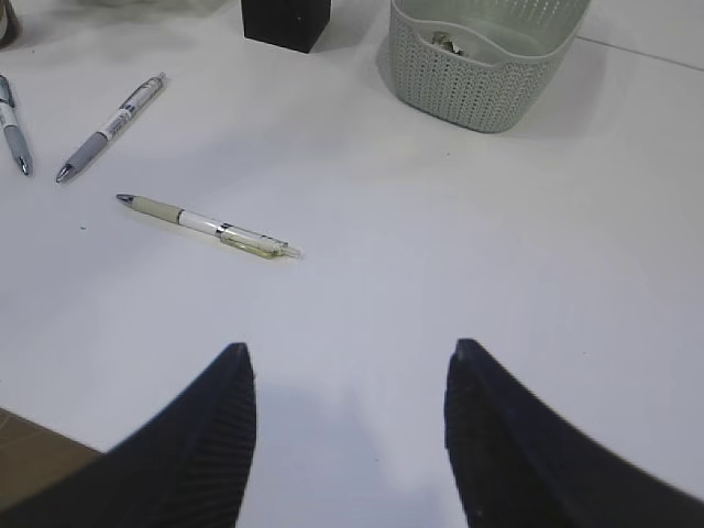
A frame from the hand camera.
Q1. Trimming the picture from its left side, which would disappear sooner: the silver pen at pixel (96, 143) or the grey-and-white click pen at pixel (265, 246)?
A1. the silver pen

Q2. To grab the grey-and-white click pen at pixel (265, 246), should the operator jog the gripper to the right or left, as seen in the camera image?
A2. left

Q3. After the wrist spins the camera 360 degrees about its viewing axis, where does the basket at pixel (473, 61) appear, right or left?
A3. right

Q4. Would the silver pen at pixel (96, 143) have to move leftward in the picture to reach its centre?
A4. no

